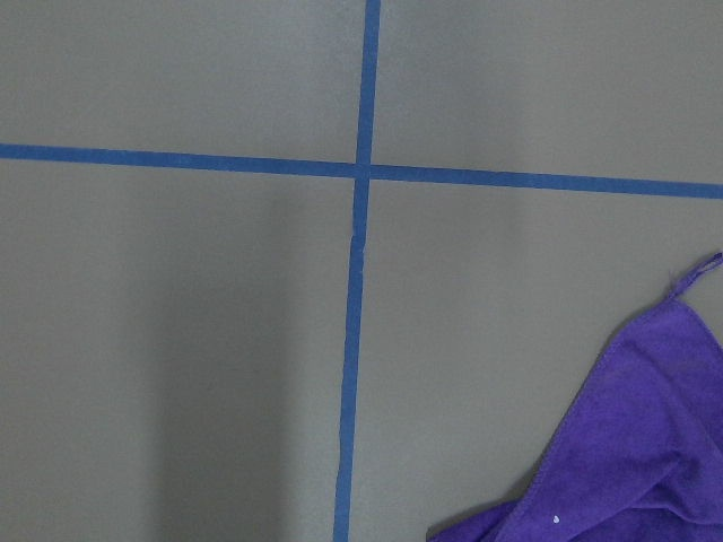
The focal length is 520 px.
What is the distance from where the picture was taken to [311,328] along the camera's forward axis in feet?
1.144

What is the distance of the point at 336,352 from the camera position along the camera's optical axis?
34.8 centimetres

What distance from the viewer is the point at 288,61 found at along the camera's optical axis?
0.352 m

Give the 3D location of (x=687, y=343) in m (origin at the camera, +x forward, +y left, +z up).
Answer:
(0.346, -0.215, -0.049)

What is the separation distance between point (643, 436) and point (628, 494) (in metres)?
0.039

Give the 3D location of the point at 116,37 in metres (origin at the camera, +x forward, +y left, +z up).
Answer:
(0.352, 0.166, 0.156)

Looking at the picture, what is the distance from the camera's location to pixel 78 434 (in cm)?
34.5

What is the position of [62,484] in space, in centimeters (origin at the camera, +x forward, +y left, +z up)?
(34.5, 19.9, -14.3)

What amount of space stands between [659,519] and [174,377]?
33.6 centimetres

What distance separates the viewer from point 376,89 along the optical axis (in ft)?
1.158

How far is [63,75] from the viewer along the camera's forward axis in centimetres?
35.1

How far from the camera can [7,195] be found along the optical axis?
349 mm

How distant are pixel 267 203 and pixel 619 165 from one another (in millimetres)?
239

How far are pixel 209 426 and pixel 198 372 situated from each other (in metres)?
0.037

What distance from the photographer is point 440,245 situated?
1.152 ft

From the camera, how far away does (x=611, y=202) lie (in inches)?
13.90

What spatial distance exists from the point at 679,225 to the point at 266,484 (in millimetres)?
328

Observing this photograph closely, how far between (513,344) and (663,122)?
0.183 m
